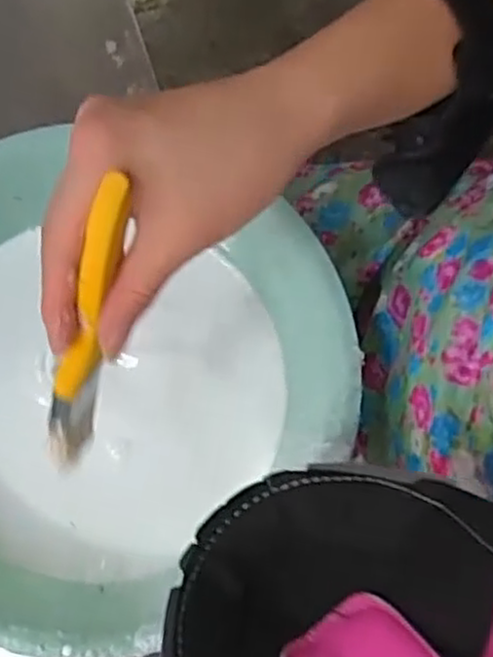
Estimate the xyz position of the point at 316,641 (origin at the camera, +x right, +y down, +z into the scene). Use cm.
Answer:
(2.9, 13.6, 31.6)

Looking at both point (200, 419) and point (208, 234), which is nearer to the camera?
point (208, 234)

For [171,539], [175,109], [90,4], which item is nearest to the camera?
[175,109]

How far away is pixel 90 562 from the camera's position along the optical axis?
1.510 ft

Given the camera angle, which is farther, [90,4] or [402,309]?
[90,4]

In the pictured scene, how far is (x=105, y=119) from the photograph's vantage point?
0.26 metres

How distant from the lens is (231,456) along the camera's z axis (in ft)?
1.62

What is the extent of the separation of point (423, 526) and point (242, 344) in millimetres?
224

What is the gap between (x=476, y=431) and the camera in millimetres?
387

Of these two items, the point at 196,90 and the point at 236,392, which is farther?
the point at 236,392

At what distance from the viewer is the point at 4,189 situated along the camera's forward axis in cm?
46.5

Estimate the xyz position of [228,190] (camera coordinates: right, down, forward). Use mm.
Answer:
(-8, -53, 277)

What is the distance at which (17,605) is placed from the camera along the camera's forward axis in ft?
1.31

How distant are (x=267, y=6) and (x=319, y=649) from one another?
1514 mm

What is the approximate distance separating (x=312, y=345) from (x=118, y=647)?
0.21 meters

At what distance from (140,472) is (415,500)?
0.22 m

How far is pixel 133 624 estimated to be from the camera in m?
0.40

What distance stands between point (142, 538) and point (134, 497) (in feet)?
0.09

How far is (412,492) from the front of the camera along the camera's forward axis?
0.33m

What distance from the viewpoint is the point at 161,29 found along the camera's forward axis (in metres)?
1.29

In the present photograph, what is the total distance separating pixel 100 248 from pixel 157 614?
0.23 meters

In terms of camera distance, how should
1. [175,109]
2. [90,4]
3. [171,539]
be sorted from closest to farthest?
[175,109] < [171,539] < [90,4]

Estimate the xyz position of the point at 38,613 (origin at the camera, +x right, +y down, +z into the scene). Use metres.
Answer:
(-0.119, 0.162, 0.399)
